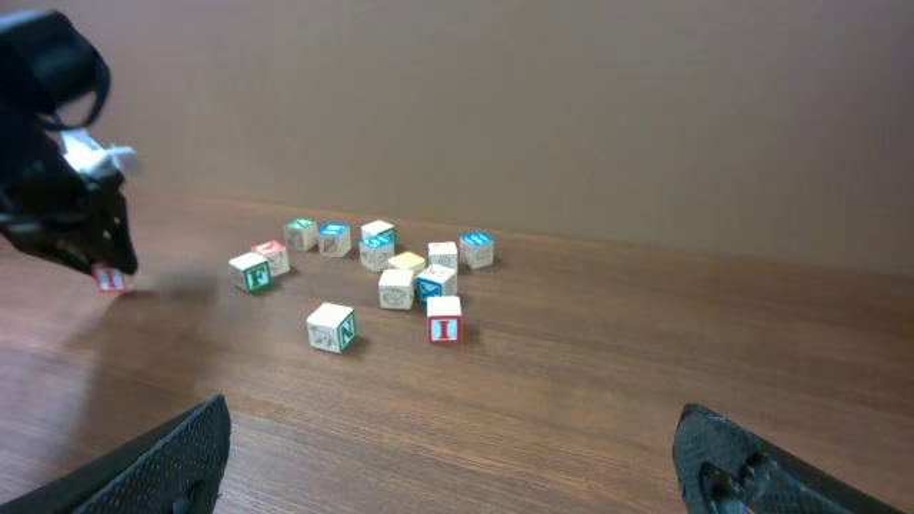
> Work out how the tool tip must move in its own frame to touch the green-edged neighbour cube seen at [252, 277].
left: 21.6cm, down: 15.4cm and forward: 36.4cm
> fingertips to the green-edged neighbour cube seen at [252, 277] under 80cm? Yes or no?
yes
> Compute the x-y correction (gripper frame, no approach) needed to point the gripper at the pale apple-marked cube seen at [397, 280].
left: 5.6cm and down: 14.0cm
